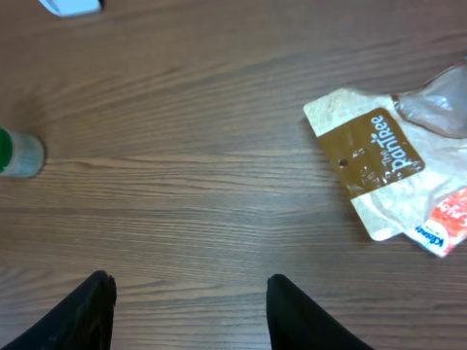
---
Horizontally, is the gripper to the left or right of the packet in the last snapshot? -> Left.
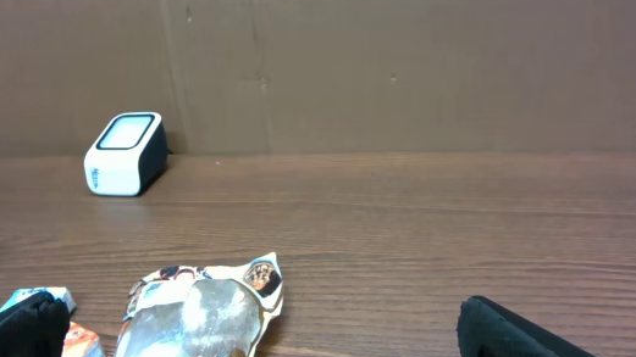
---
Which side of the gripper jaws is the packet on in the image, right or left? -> Left.
